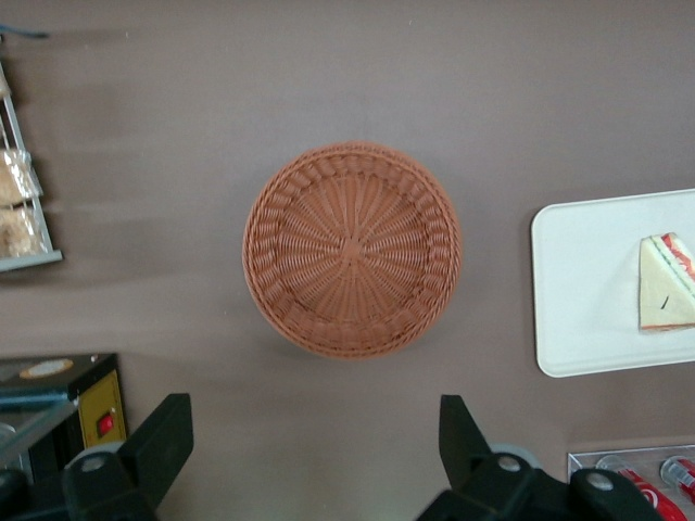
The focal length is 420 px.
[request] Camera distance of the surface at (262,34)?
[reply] 571 millimeters from the camera.
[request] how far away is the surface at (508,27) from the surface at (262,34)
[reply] approx 339 millimeters
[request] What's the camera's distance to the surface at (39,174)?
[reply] It's 593 millimeters away.
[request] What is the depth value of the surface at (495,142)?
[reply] Looks like 599 millimeters.
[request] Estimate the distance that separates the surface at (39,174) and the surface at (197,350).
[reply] Just about 334 millimeters.
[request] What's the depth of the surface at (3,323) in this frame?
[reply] About 624 millimeters from the camera.
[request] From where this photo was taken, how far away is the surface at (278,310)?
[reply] The depth is 586 millimeters.
